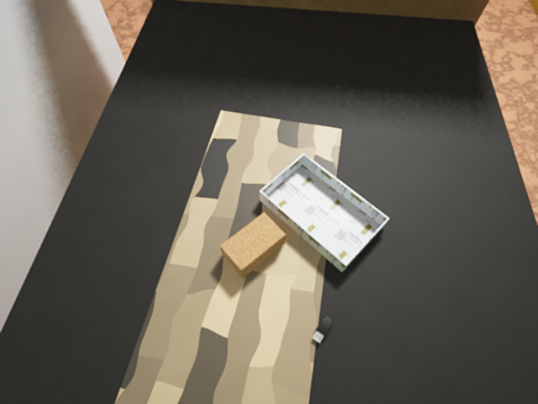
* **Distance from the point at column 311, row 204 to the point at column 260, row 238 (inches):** 4.8 inches
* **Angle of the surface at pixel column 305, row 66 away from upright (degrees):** 90°
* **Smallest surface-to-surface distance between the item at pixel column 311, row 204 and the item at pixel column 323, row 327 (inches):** 2.9 inches
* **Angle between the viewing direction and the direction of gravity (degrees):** 30°
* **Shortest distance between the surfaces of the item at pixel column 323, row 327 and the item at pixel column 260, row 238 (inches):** 4.8 inches
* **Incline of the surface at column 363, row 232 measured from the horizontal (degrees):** 0°
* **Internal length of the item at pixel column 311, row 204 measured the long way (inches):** 7.1 inches
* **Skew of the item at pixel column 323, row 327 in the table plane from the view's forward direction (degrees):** 34°
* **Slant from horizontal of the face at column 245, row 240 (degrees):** 0°
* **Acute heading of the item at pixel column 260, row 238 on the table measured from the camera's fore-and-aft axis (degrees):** 48°
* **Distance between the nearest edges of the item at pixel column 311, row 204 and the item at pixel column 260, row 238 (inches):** 1.0 inches
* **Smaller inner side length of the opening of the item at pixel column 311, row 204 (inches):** 4.2 inches
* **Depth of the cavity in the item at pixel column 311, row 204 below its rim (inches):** 1.1 inches
